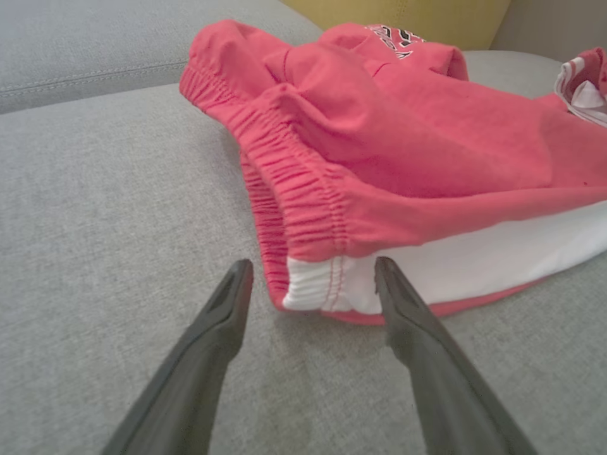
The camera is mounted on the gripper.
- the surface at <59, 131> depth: 198 millimetres
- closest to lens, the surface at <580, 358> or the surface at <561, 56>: The surface at <580, 358>
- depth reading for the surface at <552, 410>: 104 millimetres
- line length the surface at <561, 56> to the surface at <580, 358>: 675 millimetres
